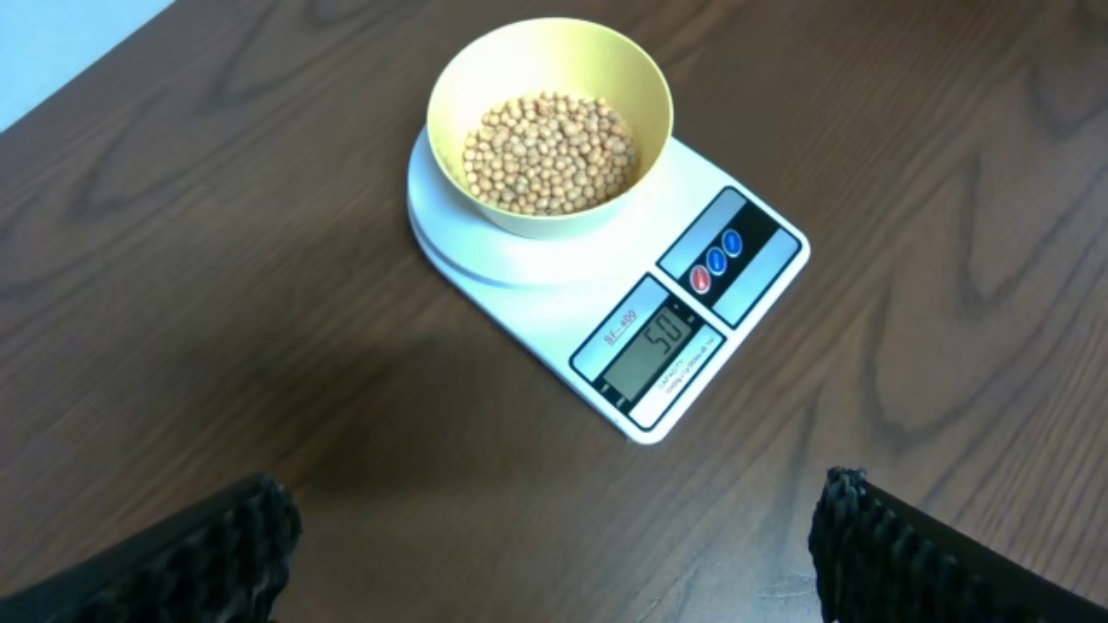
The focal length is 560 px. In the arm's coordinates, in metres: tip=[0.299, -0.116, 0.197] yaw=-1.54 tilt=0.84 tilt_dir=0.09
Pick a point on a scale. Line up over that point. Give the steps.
Scale: pixel (632, 301)
Spot straight below the gripper: (581, 530)
Error right in the picture ≈ 0.028 m
Error up in the picture ≈ 0.113 m
Picture right, in the arm's axes = (cos(yaw), sin(yaw)) = (cos(-1.54), sin(-1.54)) = (0.031, -1.000)
Picture up, in the arm's axes = (-sin(yaw), cos(yaw)) = (1.000, 0.031)
Move = error right * picture right + error up * picture up = 0.028 * (0.031, -1.000) + 0.113 * (1.000, 0.031) = (0.114, -0.024) m
Target = tip + move = (0.299, -0.116) + (0.114, -0.024) = (0.413, -0.140) m
Distance to move = sqrt(0.114^2 + (-0.024)^2) = 0.116 m
Lined up before moving (within 0.02 m)? 0.116 >= 0.02, so no
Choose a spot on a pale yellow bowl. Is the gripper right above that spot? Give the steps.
Pale yellow bowl: pixel (541, 54)
Spot straight below the gripper: (581, 530)
Error right in the picture ≈ -0.019 m
Error up in the picture ≈ 0.238 m
Picture right, in the arm's axes = (cos(yaw), sin(yaw)) = (cos(-1.54), sin(-1.54)) = (0.031, -1.000)
Picture up, in the arm's axes = (-sin(yaw), cos(yaw)) = (1.000, 0.031)
Move = error right * picture right + error up * picture up = -0.019 * (0.031, -1.000) + 0.238 * (1.000, 0.031) = (0.237, 0.026) m
Target = tip + move = (0.299, -0.116) + (0.237, 0.026) = (0.536, -0.090) m
Distance to move = sqrt(0.237^2 + 0.026^2) = 0.238 m
Lined up (within 0.02 m)? 0.238 >= 0.02, so no
